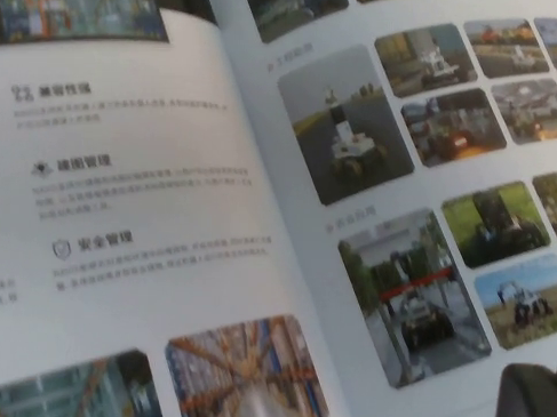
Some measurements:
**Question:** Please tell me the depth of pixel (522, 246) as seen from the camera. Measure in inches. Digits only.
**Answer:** 11.0

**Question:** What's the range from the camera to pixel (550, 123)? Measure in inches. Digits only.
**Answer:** 12.1

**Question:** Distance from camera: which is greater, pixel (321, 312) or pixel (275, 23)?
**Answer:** pixel (275, 23)

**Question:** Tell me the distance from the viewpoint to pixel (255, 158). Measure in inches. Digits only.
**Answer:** 11.7

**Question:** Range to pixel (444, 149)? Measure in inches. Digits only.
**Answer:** 11.4

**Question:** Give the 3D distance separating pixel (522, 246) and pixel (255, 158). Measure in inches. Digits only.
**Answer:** 4.6

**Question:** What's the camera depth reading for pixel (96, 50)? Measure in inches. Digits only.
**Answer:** 11.0

